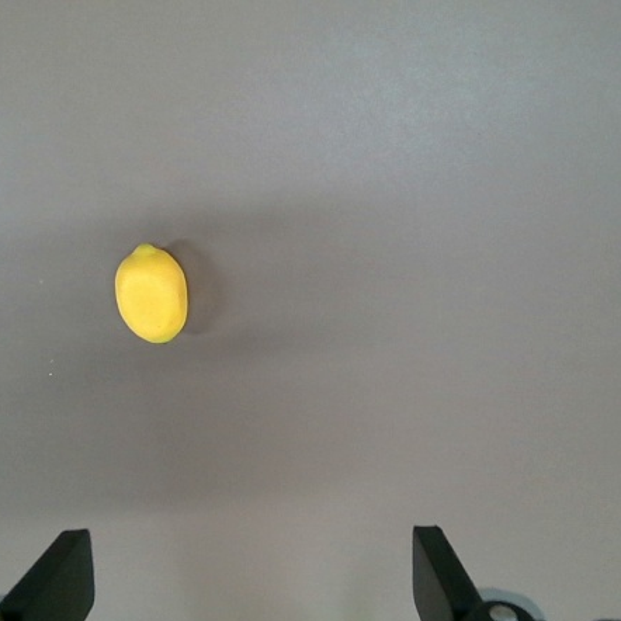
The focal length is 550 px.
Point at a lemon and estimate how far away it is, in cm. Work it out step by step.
Location: (152, 291)
Opposite edges: (151, 245), (151, 342)
Size in the image = 342 - 245 = 97 px
Real size: about 8.8 cm
Distance from the camera = focal length * real size / size in the image = 550 * 8.8 / 97 = 49.9 cm
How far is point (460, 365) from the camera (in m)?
0.538
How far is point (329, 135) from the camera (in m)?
0.475
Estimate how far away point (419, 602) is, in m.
0.143
